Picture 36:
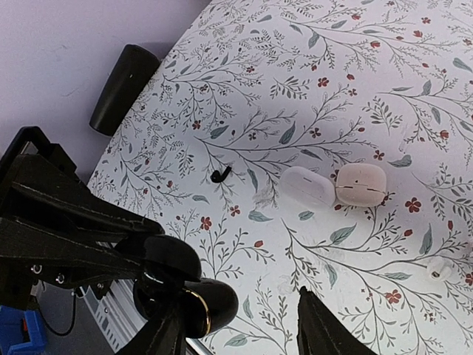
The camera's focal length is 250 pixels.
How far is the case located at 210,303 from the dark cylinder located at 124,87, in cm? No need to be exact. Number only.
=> 53
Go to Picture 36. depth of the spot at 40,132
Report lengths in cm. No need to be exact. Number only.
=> 12
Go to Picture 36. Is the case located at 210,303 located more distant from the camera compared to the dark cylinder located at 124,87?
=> nope
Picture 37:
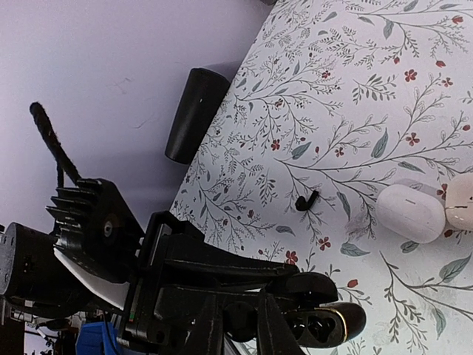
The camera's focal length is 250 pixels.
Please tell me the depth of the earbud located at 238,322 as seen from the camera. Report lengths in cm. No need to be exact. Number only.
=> 8
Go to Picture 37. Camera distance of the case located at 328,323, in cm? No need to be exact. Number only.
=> 11
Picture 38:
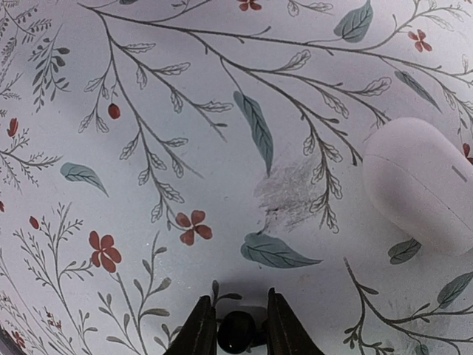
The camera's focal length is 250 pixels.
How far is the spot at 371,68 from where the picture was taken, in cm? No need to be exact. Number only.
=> 9
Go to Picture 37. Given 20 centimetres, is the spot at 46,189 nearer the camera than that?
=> nope
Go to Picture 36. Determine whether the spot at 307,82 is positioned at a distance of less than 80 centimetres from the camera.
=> yep
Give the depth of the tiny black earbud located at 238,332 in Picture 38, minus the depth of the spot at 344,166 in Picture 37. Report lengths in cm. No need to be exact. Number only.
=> -17
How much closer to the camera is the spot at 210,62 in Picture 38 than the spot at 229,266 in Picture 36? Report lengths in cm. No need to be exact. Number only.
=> 20
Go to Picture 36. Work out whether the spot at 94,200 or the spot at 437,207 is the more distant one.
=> spot at 437,207
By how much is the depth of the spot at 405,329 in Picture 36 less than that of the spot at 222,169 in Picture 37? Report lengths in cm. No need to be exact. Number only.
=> 27
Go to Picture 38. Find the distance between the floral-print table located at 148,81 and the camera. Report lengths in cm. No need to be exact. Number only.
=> 10
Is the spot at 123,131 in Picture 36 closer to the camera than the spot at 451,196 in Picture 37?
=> nope
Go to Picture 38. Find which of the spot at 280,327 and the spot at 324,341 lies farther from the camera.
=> spot at 324,341
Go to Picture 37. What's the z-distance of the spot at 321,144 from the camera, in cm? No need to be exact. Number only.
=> 30
